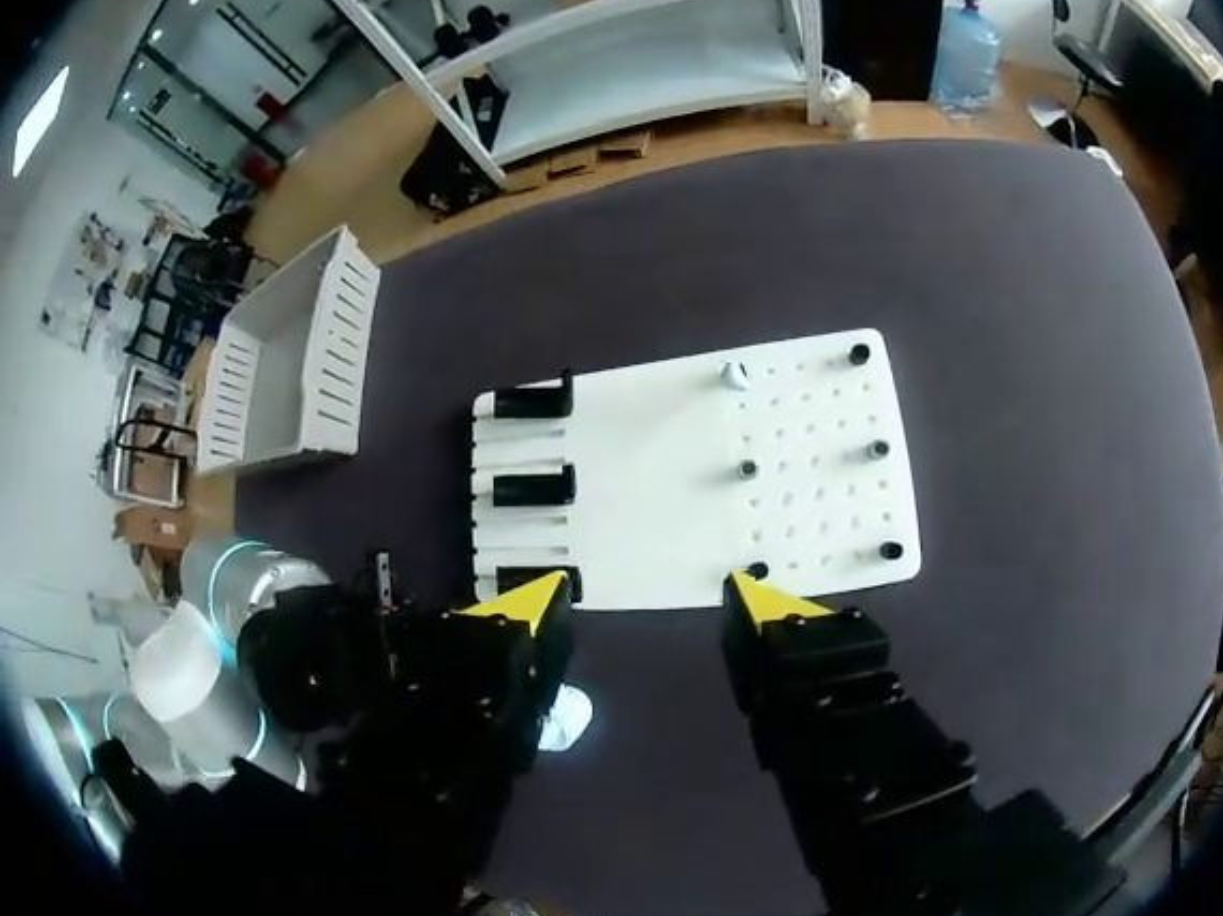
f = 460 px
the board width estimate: 6.3 inches
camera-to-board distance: 10.8 inches
